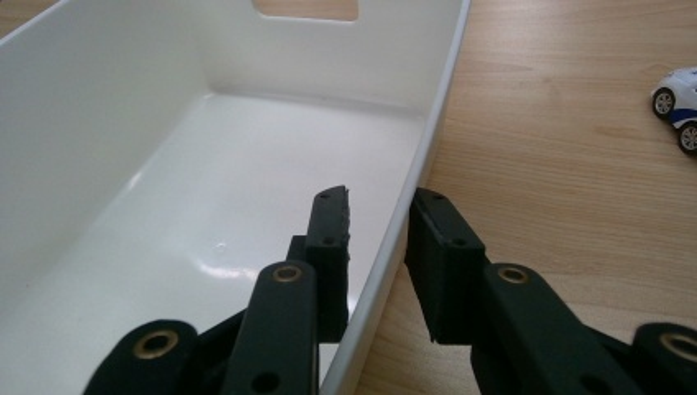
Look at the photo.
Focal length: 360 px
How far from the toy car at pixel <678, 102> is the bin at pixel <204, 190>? About 26.5 cm
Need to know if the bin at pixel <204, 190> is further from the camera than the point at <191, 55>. No
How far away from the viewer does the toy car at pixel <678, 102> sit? About 18.5 cm
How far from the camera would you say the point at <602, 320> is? About 14.5 cm
